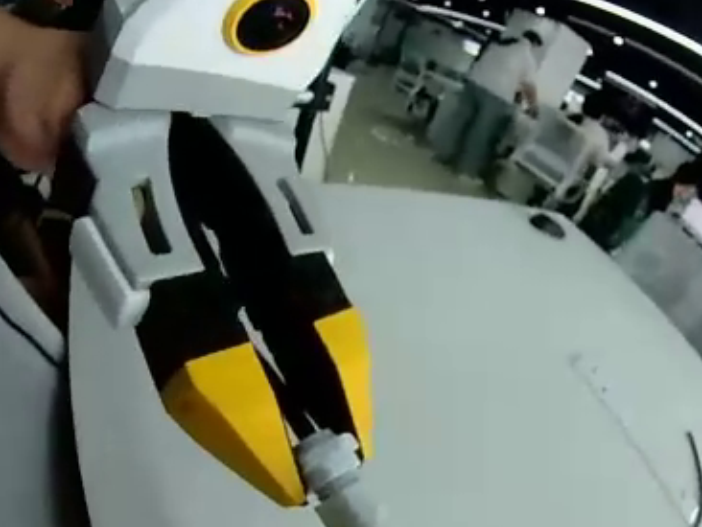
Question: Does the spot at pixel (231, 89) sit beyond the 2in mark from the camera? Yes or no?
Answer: yes

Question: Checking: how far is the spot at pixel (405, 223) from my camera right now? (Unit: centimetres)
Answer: It's 65.9cm away.

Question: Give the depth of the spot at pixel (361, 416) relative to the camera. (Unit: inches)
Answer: Approximately 4.5in.

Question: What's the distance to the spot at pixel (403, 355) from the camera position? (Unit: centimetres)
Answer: Maybe 40.1cm.

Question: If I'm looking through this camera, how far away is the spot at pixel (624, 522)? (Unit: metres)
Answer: About 0.289m from the camera.

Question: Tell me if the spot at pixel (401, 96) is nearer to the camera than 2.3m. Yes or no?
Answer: no

